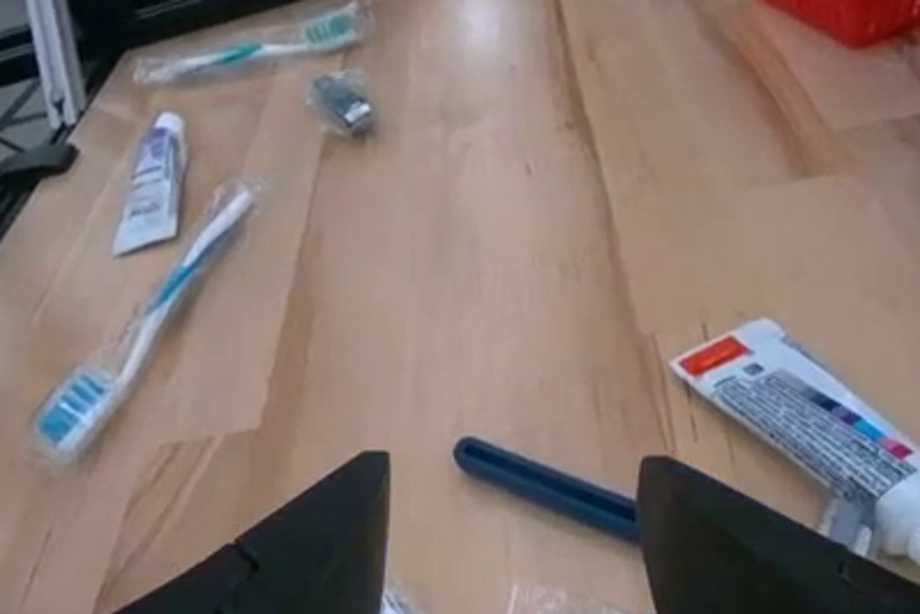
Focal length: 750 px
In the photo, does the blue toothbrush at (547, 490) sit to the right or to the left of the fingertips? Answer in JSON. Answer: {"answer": "right"}
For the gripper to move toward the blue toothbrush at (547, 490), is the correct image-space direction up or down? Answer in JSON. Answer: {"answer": "down"}
